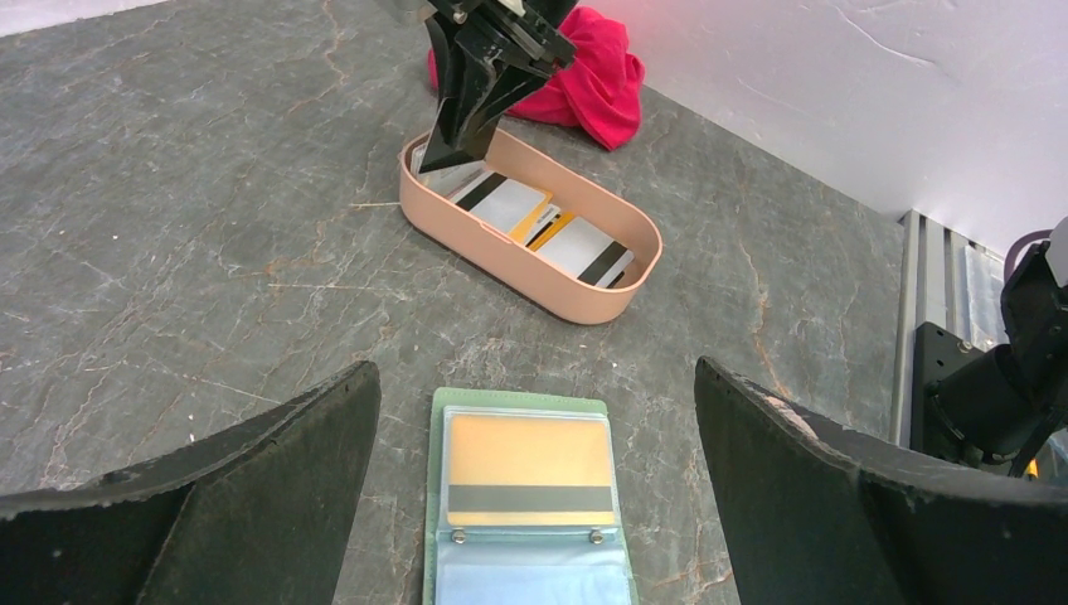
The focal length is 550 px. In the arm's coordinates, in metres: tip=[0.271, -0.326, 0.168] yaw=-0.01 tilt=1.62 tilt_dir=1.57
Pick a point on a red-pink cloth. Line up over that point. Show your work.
Red-pink cloth: at (587, 97)
Spot straight below the gripper: (466, 552)
Error right in the image: about 0.068 m
Error up in the image: about 0.378 m
Image right, in the arm's axes = (cos(yaw), sin(yaw)) = (cos(-0.01), sin(-0.01)) = (1.000, -0.010)
Image up, in the arm's axes = (-sin(yaw), cos(yaw)) = (0.010, 1.000)
Move = error right * image right + error up * image up = 0.068 * (1.000, -0.010) + 0.378 * (0.010, 1.000) = (0.072, 0.377) m
Goal = tip + move = (0.271, -0.326) + (0.072, 0.377) = (0.343, 0.051) m
Length of the move = sqrt(0.072^2 + 0.377^2) = 0.384 m
Lined up to begin with (within 0.02 m)? 0.384 >= 0.02, so no
